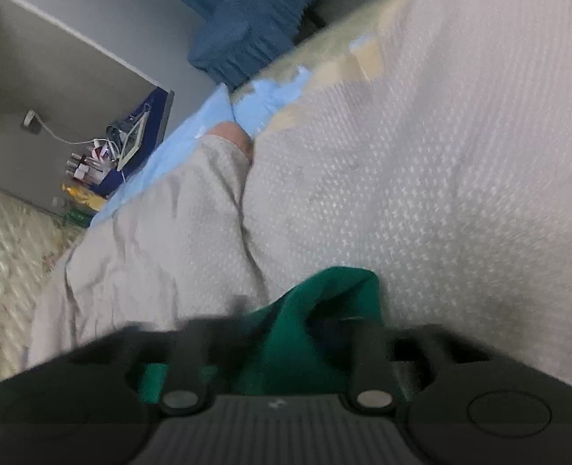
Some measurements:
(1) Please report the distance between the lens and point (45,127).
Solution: Close to 1118 millimetres.
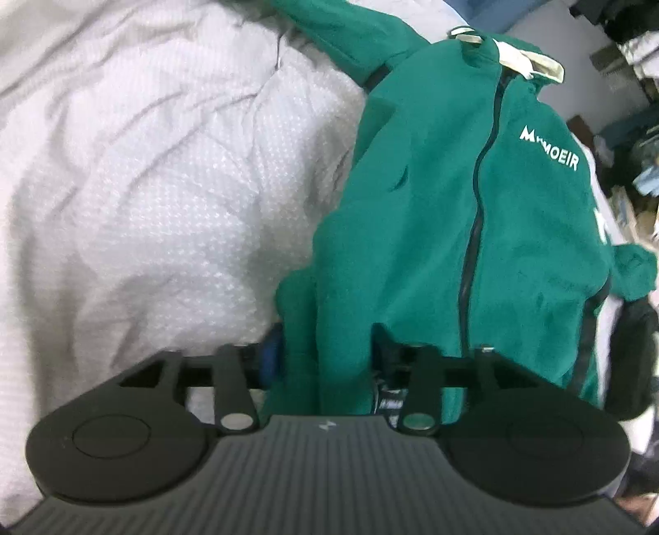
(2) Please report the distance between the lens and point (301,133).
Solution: Close to 275 millimetres.
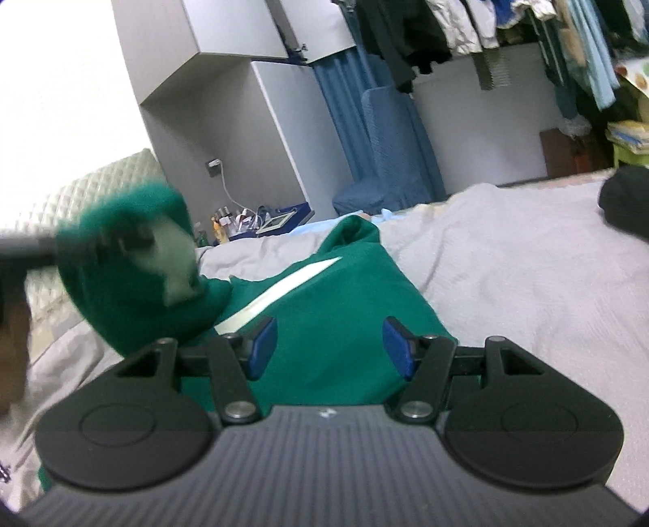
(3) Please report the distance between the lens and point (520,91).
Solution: Close to 1636 millimetres.
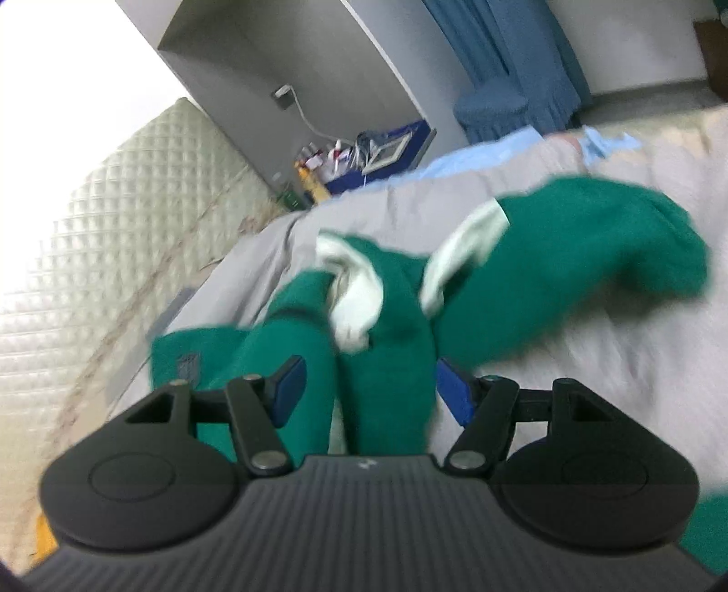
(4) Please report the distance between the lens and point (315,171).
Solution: Close to 1221 millimetres.
